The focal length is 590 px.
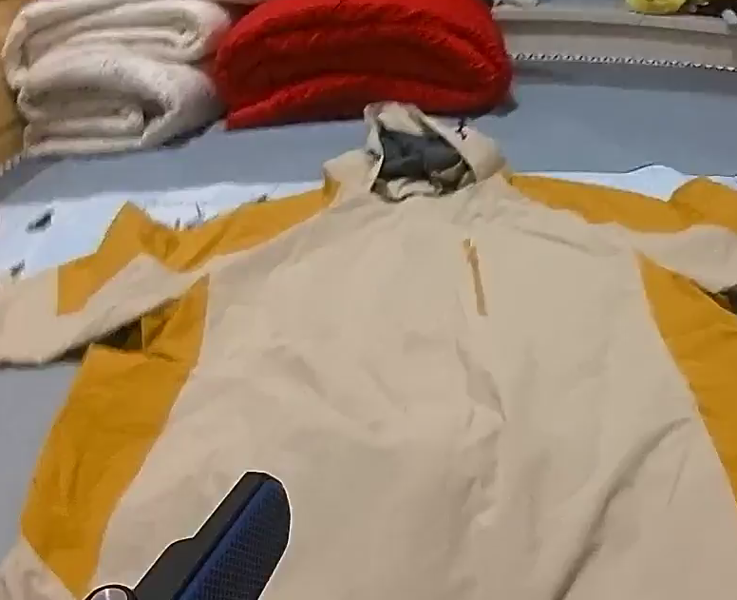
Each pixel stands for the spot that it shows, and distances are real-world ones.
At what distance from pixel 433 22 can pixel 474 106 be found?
18.0 cm

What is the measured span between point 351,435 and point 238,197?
0.574 m

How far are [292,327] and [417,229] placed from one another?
0.665 feet

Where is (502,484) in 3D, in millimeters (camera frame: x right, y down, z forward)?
(78, 113, 338)

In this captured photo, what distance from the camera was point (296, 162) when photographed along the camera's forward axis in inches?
37.19

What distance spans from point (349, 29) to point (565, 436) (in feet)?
2.778

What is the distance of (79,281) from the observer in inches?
27.31

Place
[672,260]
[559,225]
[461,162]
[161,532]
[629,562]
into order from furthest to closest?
[461,162]
[559,225]
[672,260]
[161,532]
[629,562]

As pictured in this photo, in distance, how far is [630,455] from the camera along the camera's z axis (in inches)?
13.57

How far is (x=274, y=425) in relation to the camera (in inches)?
15.92

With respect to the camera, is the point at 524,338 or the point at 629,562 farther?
the point at 524,338

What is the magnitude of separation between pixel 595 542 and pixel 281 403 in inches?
9.25

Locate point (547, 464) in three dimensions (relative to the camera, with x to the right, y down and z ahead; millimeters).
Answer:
(109, 104, 344)

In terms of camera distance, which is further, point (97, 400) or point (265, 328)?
point (265, 328)

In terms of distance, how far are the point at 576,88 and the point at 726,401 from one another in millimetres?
960

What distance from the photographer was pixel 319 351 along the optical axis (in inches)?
20.11

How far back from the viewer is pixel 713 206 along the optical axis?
1.968 feet

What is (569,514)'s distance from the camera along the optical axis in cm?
31.5

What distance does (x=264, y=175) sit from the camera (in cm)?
91.6

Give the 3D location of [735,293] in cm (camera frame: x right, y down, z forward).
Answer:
(35.7, -0.7, 49.4)

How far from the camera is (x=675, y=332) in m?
0.458

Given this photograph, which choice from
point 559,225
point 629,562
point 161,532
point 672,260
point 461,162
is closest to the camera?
point 629,562

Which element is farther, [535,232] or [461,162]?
[461,162]
